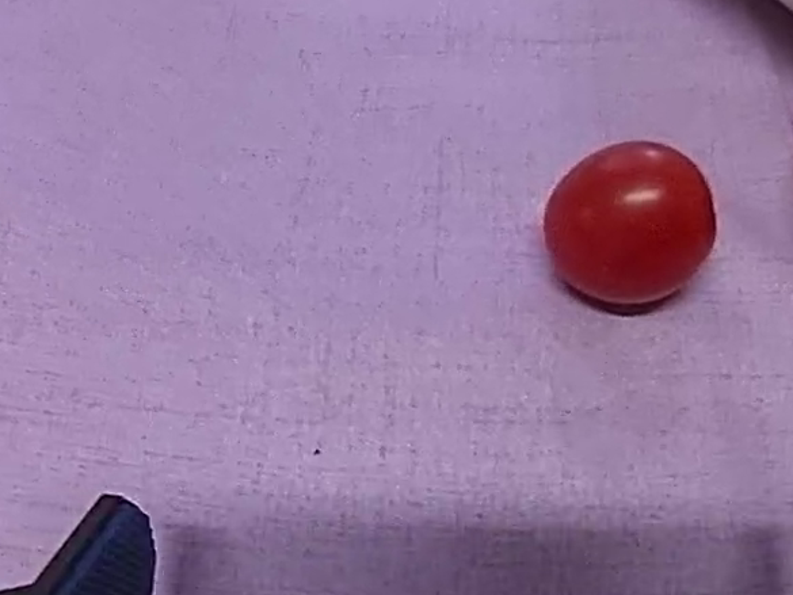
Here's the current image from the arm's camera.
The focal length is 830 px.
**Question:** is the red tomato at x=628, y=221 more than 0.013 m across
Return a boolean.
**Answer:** True

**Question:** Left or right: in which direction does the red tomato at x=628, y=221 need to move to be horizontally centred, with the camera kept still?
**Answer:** Left

